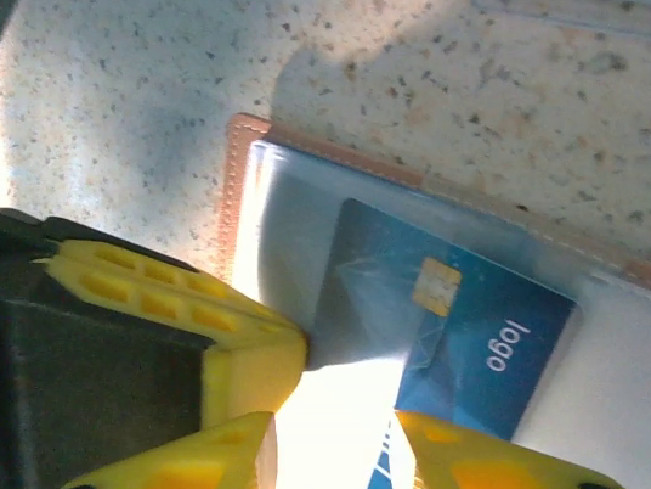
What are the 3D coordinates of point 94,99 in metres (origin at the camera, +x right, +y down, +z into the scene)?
(-0.091, -0.057, 0.188)

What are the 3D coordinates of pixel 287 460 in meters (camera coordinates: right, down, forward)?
(-0.012, 0.069, 0.150)

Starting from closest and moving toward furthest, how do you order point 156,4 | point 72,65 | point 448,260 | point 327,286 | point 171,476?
point 171,476 < point 448,260 < point 327,286 < point 156,4 < point 72,65

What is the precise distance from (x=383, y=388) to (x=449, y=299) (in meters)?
0.031

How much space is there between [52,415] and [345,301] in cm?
6.7

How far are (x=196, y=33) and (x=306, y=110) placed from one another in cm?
4.9

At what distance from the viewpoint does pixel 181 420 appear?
0.297ft

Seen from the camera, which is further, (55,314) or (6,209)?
(6,209)

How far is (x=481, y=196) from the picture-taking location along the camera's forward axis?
0.327ft

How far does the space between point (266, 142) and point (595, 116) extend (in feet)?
0.264

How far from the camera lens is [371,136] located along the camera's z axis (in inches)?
4.46

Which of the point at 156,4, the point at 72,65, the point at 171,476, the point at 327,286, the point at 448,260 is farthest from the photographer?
the point at 72,65

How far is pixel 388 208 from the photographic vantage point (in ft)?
0.358

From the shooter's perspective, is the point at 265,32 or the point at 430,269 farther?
the point at 265,32

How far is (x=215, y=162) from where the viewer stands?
0.151m

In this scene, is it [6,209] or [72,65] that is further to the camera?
[72,65]

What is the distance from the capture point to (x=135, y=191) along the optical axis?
0.602ft

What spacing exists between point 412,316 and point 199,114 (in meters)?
0.093

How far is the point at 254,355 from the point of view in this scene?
10.0 cm

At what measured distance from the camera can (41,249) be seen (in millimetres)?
100

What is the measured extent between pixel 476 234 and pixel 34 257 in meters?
0.091

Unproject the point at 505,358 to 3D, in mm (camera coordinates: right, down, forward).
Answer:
(37, 23, 95)

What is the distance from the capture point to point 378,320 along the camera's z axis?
0.114 m
